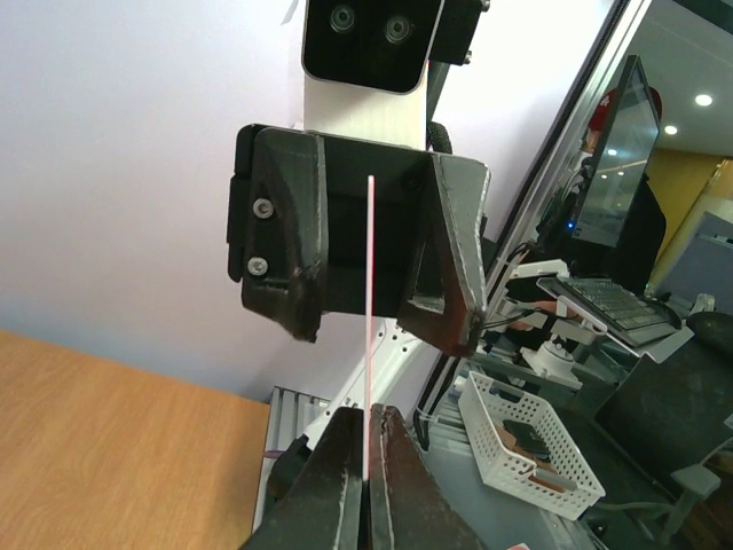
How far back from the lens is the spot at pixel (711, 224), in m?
3.81
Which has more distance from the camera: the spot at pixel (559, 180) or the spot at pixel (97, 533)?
spot at pixel (559, 180)
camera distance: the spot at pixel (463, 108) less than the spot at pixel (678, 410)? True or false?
true
